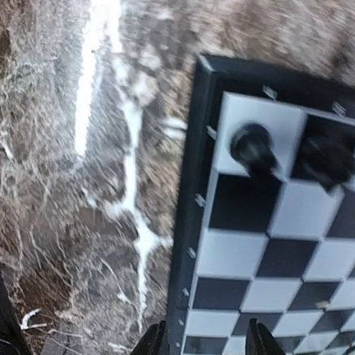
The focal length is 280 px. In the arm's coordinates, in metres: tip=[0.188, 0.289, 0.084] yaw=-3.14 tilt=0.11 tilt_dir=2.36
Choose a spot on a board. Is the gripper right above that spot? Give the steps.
Board: pixel (299, 211)
Going straight down, the gripper lands at: (199, 248)
Offset right in the image ≈ 0.049 m
Offset up in the image ≈ 0.021 m
Image right, in the arm's axes = (cos(yaw), sin(yaw)) = (cos(-3.14), sin(-3.14)) = (-1.000, -0.002)
Image up, in the arm's axes = (-sin(yaw), cos(yaw)) = (0.002, -1.000)
Move = offset right * image right + offset up * image up = 0.049 * (-1.000, -0.002) + 0.021 * (0.002, -1.000) = (-0.049, -0.021) m
Target = tip + move = (0.188, 0.289) + (-0.049, -0.021) = (0.139, 0.268) m
Length of the move = sqrt((-0.049)^2 + (-0.021)^2) = 0.053 m
Lined up (within 0.02 m)? 0.053 >= 0.02, so no
